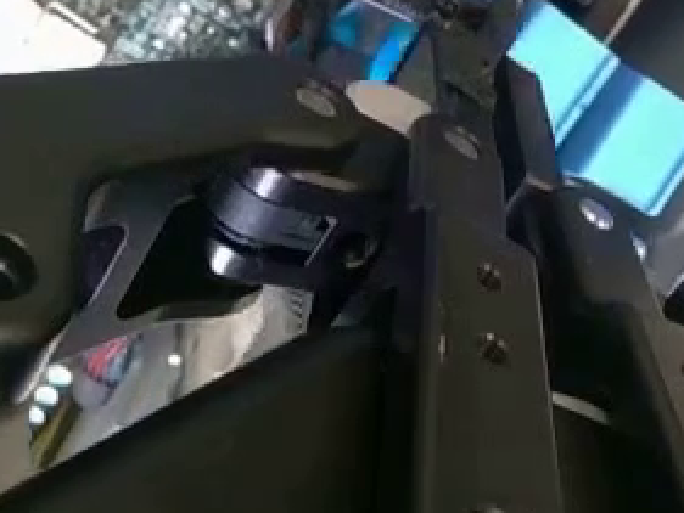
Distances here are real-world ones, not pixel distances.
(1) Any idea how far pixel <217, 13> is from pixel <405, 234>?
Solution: 225 mm.
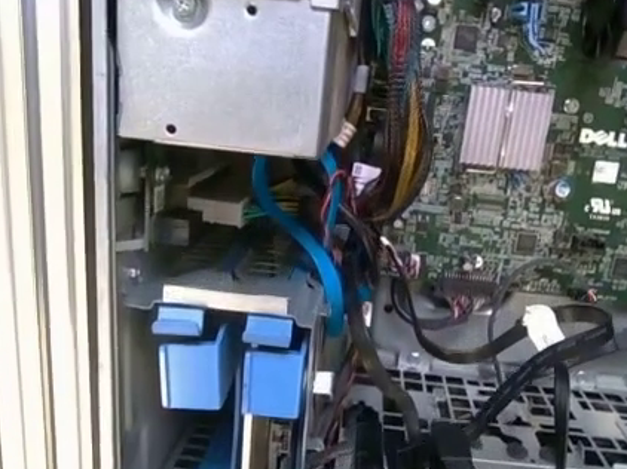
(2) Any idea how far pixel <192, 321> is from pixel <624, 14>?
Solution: 207 mm.
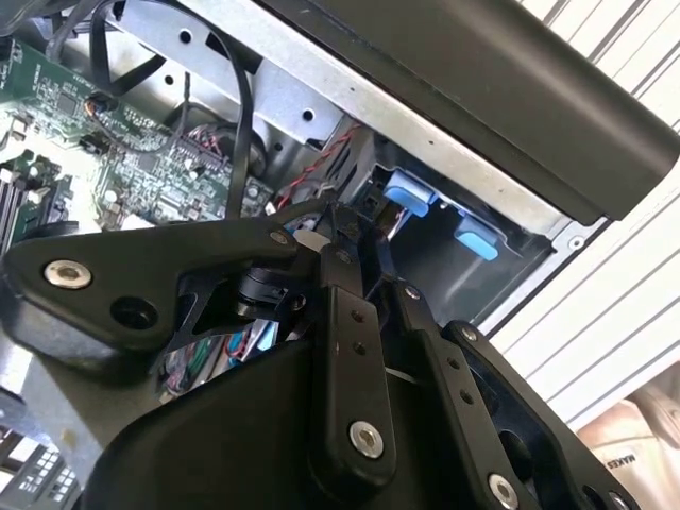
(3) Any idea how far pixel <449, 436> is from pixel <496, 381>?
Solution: 35 mm.
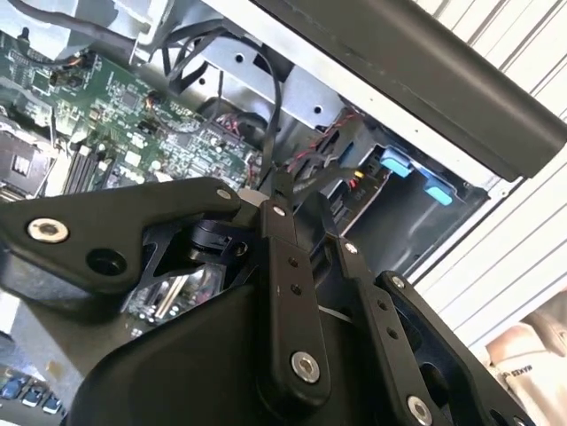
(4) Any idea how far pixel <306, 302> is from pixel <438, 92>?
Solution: 131 mm.
